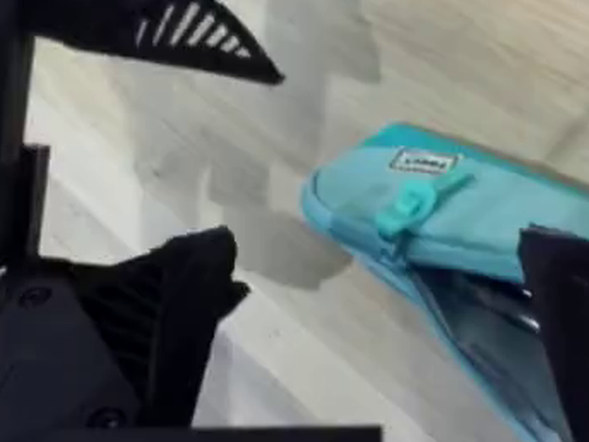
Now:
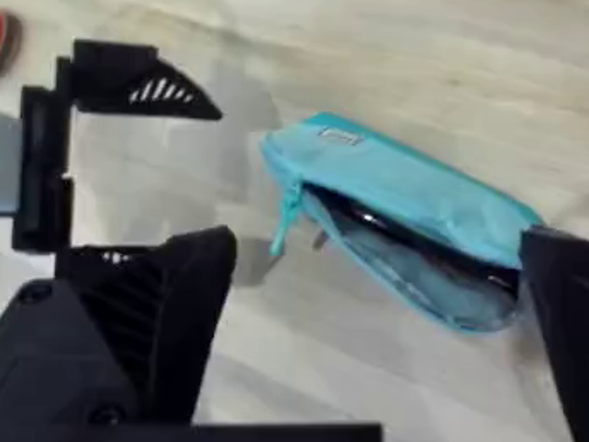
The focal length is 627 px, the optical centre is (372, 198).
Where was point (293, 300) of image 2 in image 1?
[352, 323]
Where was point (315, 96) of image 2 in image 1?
[436, 42]
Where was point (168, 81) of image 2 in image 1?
[199, 10]
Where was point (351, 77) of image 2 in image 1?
[499, 24]
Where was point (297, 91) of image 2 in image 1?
[409, 27]
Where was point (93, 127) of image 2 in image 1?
hidden
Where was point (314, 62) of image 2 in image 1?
out of view
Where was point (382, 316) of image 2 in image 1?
[469, 386]
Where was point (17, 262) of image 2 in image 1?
hidden
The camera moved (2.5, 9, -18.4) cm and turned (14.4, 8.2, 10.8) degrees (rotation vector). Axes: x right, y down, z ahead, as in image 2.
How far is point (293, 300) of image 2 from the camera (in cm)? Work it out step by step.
In image 1: (352, 323)
Lens distortion: small
Corrected for the turn = (352, 323) rotated by (-14.4, -8.2, -10.8) degrees = (298, 512)
Parallax in y = 512 − 300 = 212 px
Pixels from centre = 512 − 198 = 314 px
Depth = (focal length × move down − pixels from centre × move ahead) ÷ parallax = (627 × 9 − 314 × (-18.4)) ÷ 212 = (5643 − (-5777.6)) ÷ 212 = 11420.6 ÷ 212 = 53.9 cm
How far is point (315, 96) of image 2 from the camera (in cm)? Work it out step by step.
In image 1: (436, 42)
Lens distortion: small
Corrected for the turn = (436, 42) rotated by (-14.4, -8.2, -10.8) degrees = (331, 202)
Parallax in y = 202 − 96 = 106 px
Pixels from centre = 202 − 198 = 4 px
Depth = (focal length × move down − pixels from centre × move ahead) ÷ parallax = (627 × 9 − 4 × (-18.4)) ÷ 106 = (5643 − (-73.6)) ÷ 106 = 5716.6 ÷ 106 = 53.9 cm
